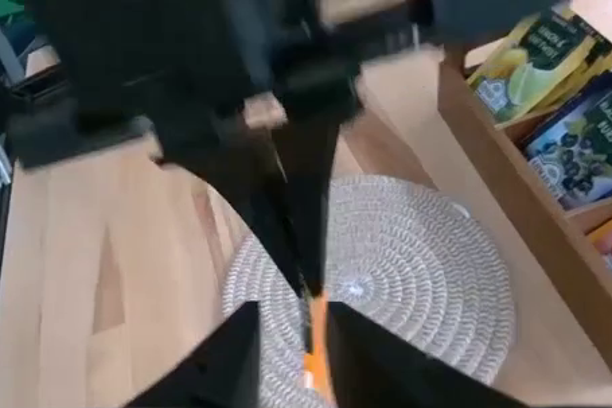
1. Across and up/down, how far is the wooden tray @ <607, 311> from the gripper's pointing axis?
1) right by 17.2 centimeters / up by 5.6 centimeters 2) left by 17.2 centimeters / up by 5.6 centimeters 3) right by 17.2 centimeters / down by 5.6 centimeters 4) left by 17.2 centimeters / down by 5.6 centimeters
3)
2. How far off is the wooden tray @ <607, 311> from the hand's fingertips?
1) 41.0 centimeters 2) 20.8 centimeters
2)
